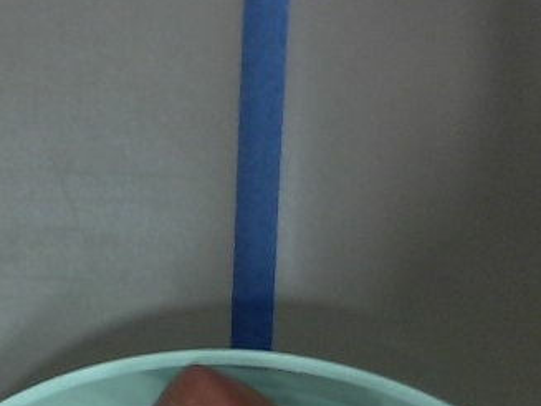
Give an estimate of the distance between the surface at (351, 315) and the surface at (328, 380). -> 19 millimeters.
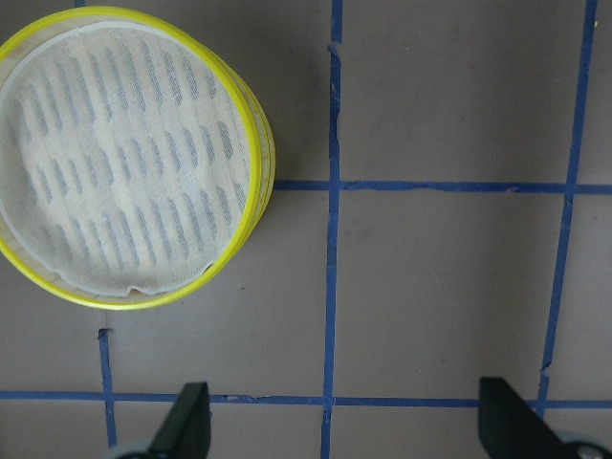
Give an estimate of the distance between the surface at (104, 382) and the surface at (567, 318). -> 500 millimeters.
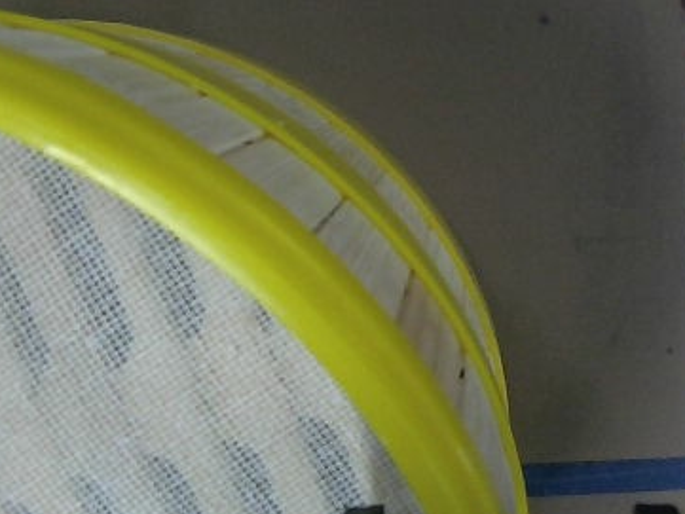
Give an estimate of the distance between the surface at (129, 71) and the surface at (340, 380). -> 61 millimeters.
